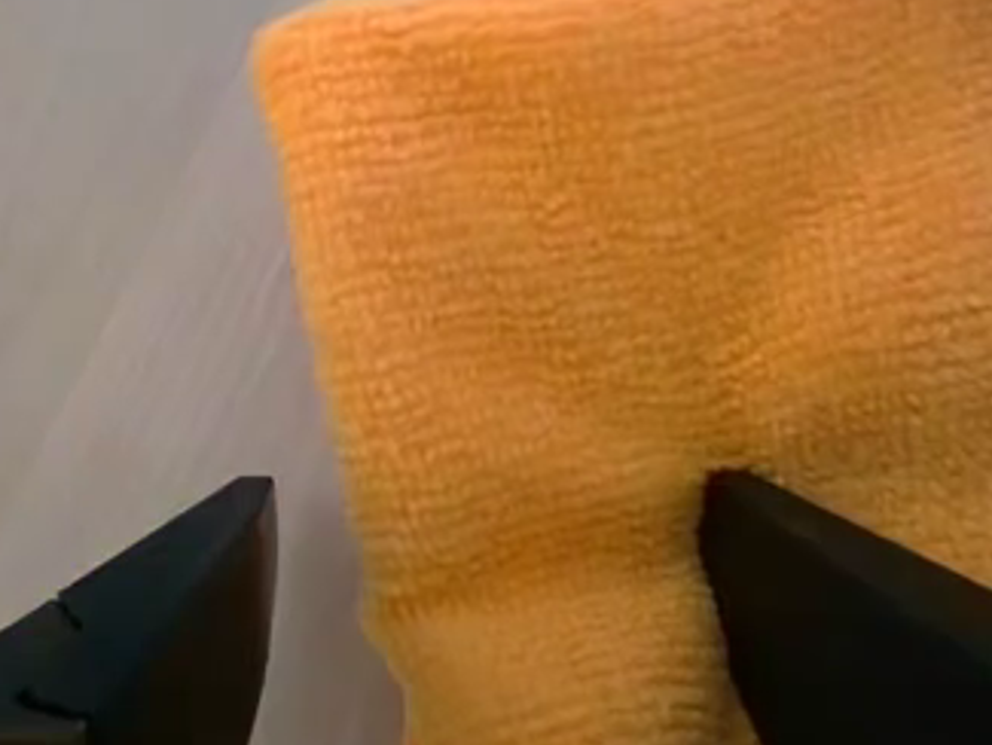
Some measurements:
Is the orange cloth @ [755, 264] on the gripper's right or left side?
Right
